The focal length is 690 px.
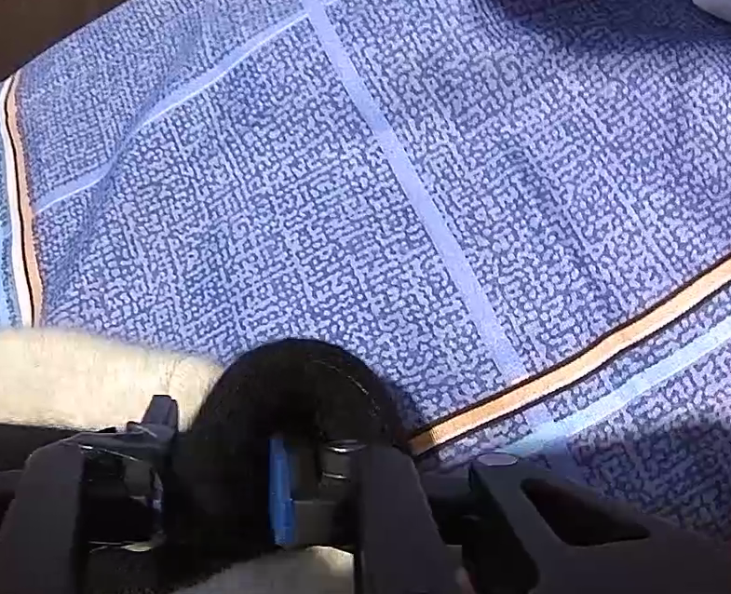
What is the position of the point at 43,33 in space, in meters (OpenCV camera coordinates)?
(-0.361, -0.302, 0.696)

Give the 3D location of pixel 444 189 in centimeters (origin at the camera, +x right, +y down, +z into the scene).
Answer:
(2.5, -3.3, 21.6)

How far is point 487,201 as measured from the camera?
0.210 m

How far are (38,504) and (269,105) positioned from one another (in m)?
0.200

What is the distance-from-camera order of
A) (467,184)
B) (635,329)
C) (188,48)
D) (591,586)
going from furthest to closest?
(188,48), (467,184), (635,329), (591,586)

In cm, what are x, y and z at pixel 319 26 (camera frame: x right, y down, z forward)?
(-1.5, -10.4, 25.5)

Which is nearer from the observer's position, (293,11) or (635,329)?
(635,329)

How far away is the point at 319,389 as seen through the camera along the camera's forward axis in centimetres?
13.6

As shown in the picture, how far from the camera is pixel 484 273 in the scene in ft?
0.651

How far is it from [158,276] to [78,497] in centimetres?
16.1

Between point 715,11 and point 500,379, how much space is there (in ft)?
0.468

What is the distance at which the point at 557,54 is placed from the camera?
222mm

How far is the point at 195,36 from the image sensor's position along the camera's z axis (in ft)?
0.914

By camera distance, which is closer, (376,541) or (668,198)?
(376,541)

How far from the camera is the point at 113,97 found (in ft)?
0.927

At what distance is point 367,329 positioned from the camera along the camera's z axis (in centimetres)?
20.0

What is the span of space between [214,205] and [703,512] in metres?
0.182

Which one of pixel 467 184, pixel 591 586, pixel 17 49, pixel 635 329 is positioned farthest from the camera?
pixel 17 49

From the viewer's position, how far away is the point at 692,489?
0.470ft

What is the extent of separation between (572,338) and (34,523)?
0.141 m

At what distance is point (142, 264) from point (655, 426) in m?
0.173

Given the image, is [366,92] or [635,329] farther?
[366,92]

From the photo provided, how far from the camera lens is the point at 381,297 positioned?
205mm
